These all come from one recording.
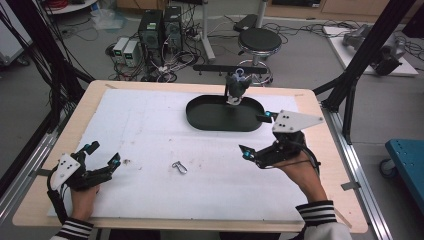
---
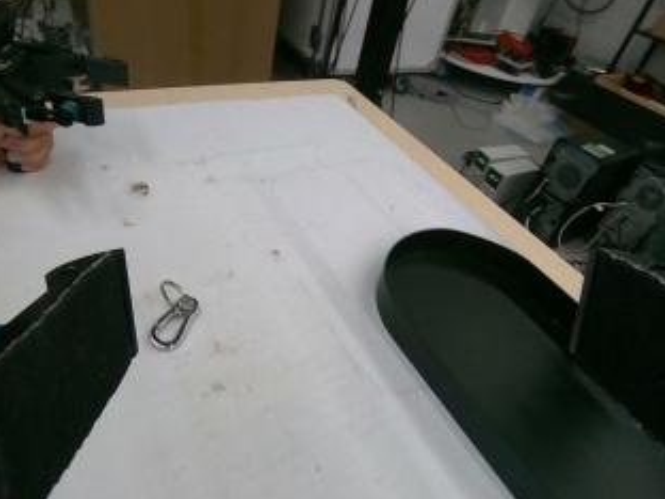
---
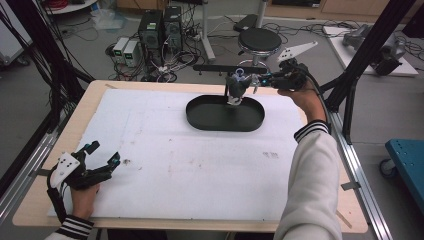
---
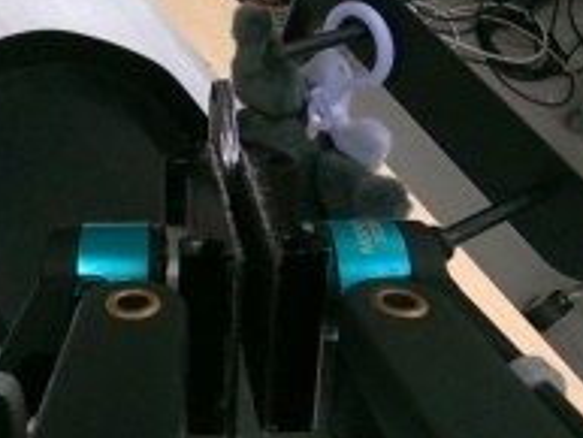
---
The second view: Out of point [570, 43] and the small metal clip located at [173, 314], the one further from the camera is point [570, 43].
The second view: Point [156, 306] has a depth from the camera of 349 mm.
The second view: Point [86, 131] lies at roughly 511 mm from the camera.
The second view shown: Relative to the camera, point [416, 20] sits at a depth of 2411 mm.
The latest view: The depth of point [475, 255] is 1314 mm.
